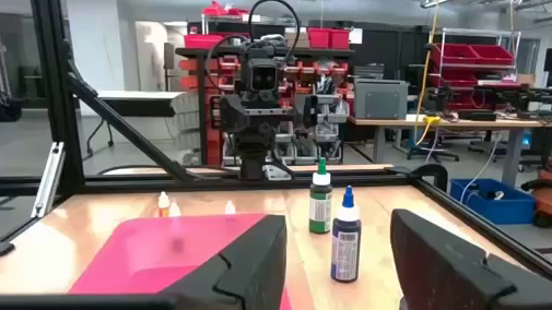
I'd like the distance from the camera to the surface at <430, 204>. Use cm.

67.1 centimeters.

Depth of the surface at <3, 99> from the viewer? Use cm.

51.6 centimeters.

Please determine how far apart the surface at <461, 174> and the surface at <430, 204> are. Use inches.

109.2 inches.

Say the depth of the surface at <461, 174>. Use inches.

121.1 inches.

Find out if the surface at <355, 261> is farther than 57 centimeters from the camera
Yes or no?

No.

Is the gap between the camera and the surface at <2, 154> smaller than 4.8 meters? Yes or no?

Yes.

